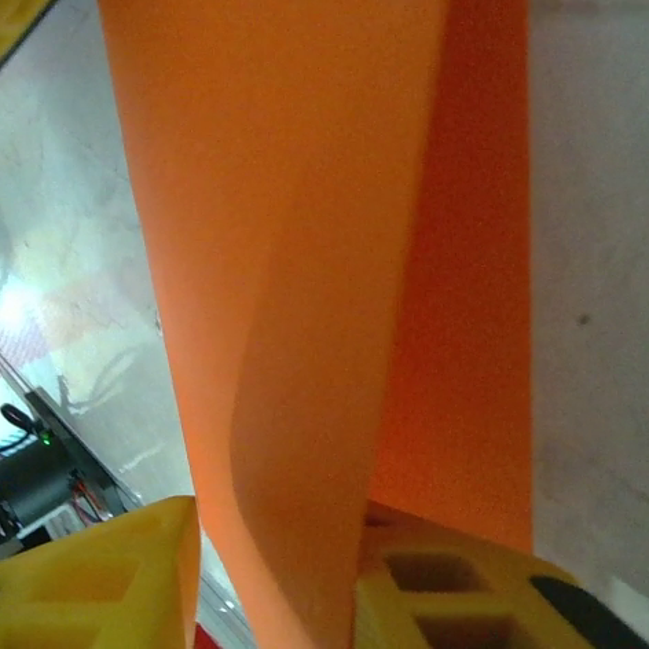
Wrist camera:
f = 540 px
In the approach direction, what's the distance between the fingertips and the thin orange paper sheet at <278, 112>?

roughly 1.3 centimeters

